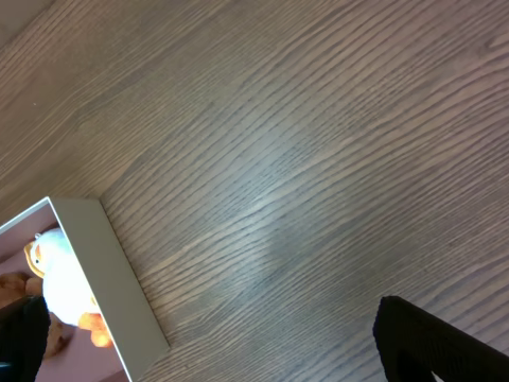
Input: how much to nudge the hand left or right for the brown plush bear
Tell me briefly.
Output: Close to 22.1 cm left.
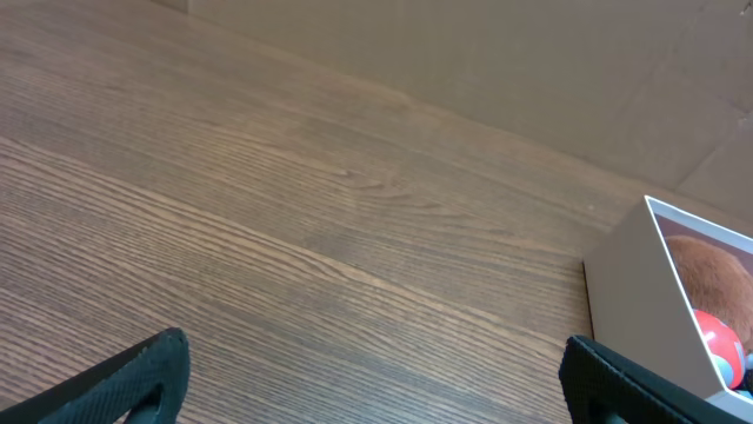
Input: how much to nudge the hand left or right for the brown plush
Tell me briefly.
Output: Close to 25.8 cm right.
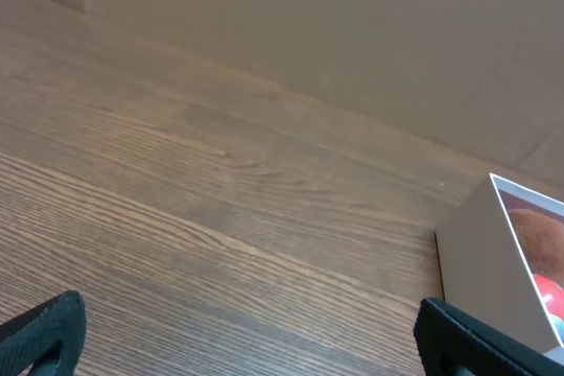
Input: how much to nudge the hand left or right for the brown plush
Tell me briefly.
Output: Close to 25.8 cm right.
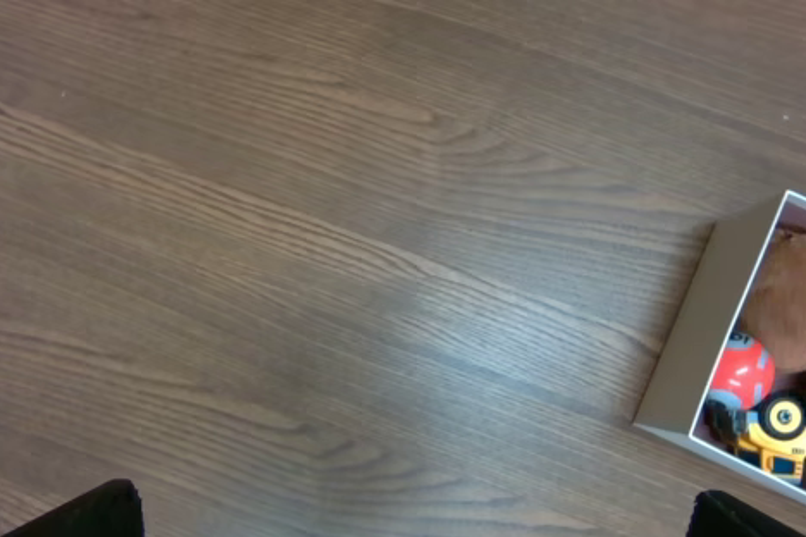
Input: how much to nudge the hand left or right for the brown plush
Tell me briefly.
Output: Close to 26.9 cm right.
